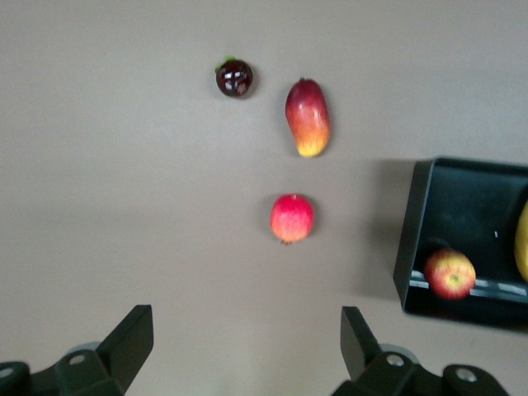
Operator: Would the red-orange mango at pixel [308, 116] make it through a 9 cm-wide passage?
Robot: yes
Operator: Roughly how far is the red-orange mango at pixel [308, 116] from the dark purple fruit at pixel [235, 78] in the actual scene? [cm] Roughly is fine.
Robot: 13 cm
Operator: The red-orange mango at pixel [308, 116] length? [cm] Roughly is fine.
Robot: 12 cm
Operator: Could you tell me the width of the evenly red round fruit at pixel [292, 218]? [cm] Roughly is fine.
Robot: 7 cm
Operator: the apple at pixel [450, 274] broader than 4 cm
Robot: yes
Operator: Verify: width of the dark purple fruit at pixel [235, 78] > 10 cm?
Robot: no
